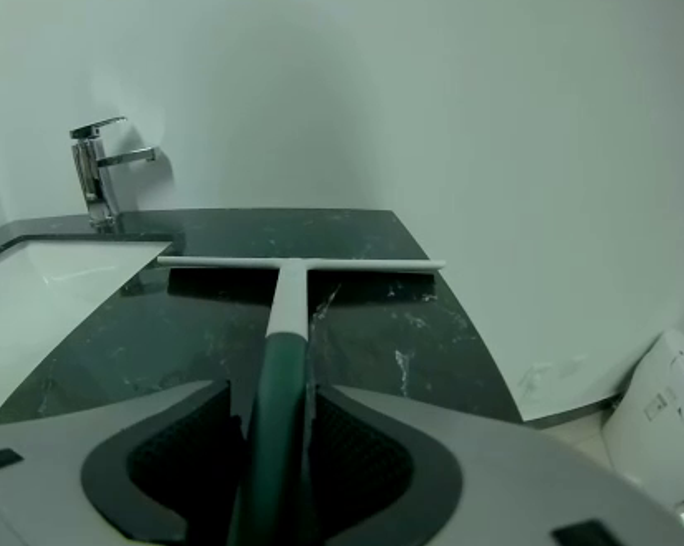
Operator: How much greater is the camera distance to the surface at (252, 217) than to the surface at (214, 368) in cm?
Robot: 21.5
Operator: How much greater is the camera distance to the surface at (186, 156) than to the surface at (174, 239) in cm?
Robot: 6.9
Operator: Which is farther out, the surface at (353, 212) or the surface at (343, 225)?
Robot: surface at (353, 212)
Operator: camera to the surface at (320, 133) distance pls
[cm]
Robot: 33.9
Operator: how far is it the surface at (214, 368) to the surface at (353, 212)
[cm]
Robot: 30.7
